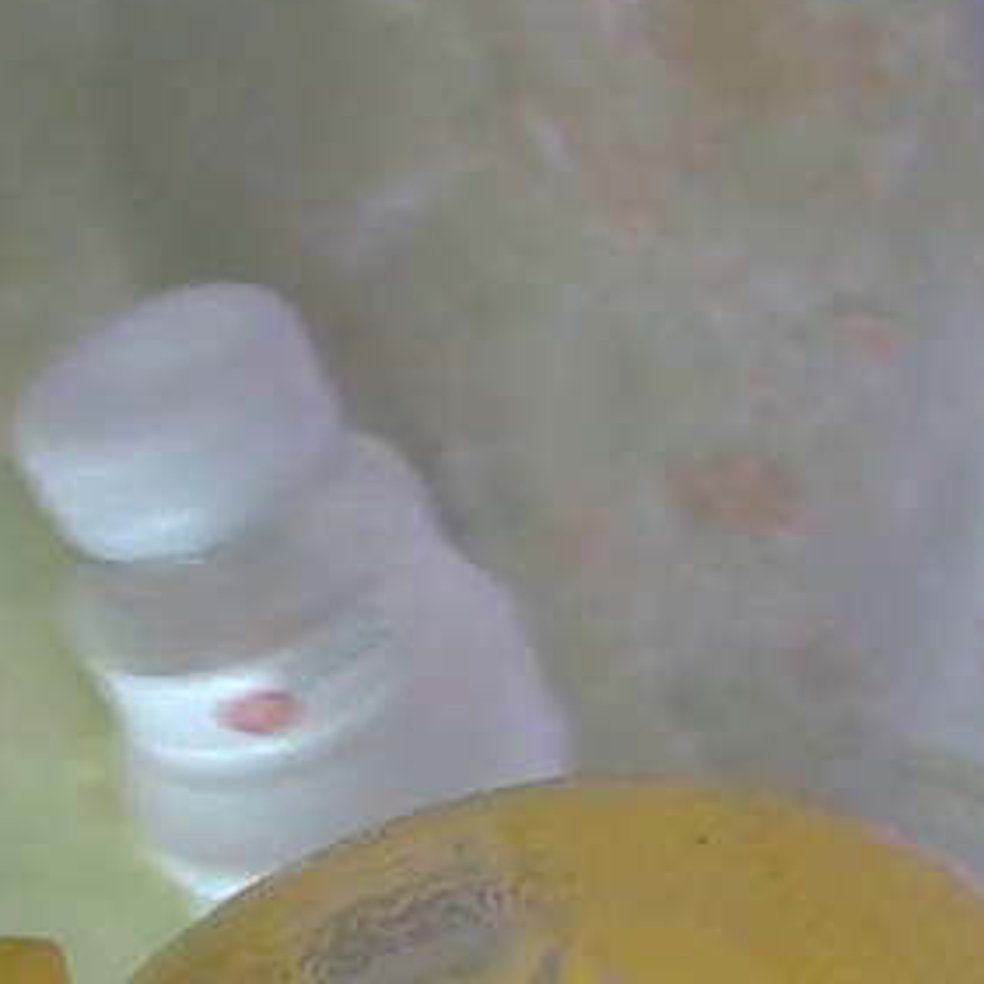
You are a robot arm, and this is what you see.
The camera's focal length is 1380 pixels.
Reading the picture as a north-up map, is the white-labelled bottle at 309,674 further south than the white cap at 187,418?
Yes
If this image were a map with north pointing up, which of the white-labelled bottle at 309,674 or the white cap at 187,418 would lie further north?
The white cap
